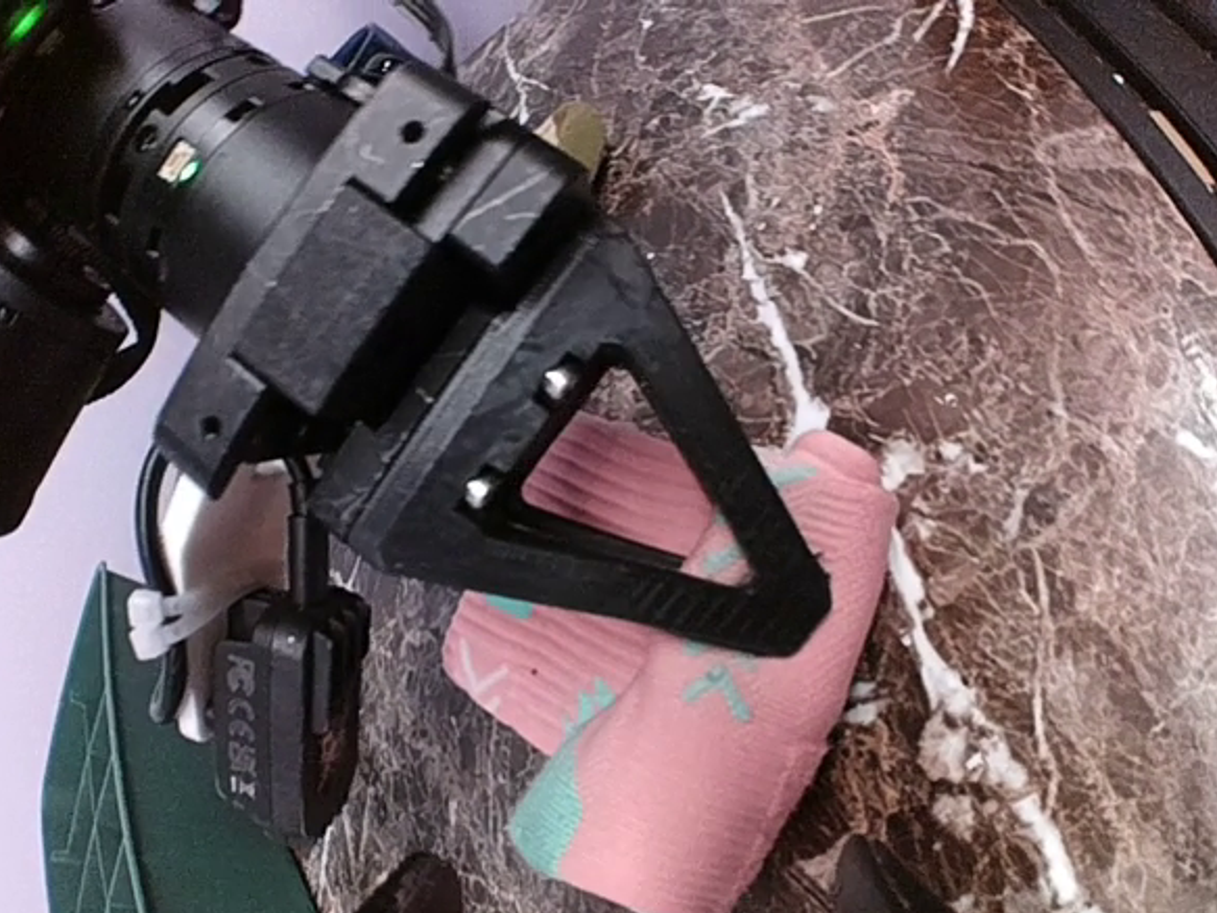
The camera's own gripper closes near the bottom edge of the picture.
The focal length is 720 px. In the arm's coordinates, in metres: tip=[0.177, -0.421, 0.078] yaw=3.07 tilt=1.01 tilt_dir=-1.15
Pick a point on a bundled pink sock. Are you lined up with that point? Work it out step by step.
Bundled pink sock: at (683, 746)
Going straight down, the gripper lands at: (781, 860)
Offset right in the picture ~ -0.009 m
Offset up in the picture ~ 0.022 m
Picture right, in the arm's axes = (cos(yaw), sin(yaw)) = (cos(3.07), sin(3.07)) = (-0.997, 0.072)
Picture up, in the arm's axes = (-sin(yaw), cos(yaw)) = (-0.072, -0.997)
Move = offset right * picture right + offset up * picture up = -0.009 * (-0.997, 0.072) + 0.022 * (-0.072, -0.997) = (0.007, -0.023) m
Target = tip + move = (0.177, -0.421) + (0.007, -0.023) = (0.184, -0.444) m
Distance to move = sqrt(0.007**2 + (-0.023)**2) = 0.024 m
Lined up (within 0.02 m)? 0.024 >= 0.02, so no
